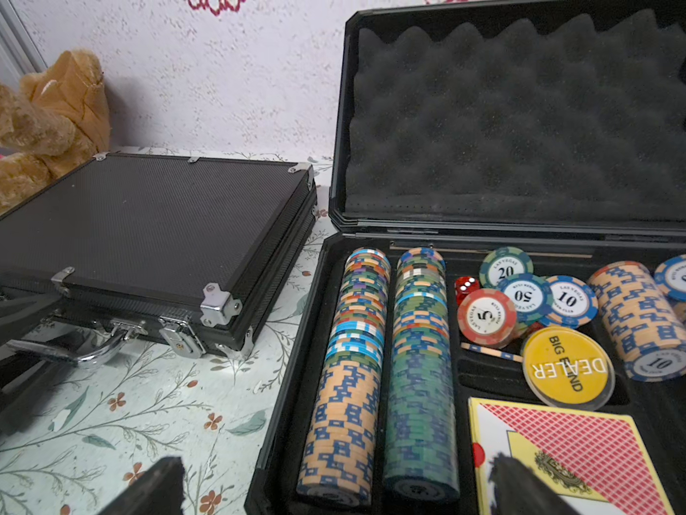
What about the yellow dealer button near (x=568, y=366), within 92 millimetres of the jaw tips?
No
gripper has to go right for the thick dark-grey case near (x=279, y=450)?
No
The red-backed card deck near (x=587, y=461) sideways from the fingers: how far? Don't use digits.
Right by one hundred thirty millimetres
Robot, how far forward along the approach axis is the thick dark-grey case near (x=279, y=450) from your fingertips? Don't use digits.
Sixty-one millimetres
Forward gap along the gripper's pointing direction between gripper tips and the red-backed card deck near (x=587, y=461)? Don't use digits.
Fifty-seven millimetres
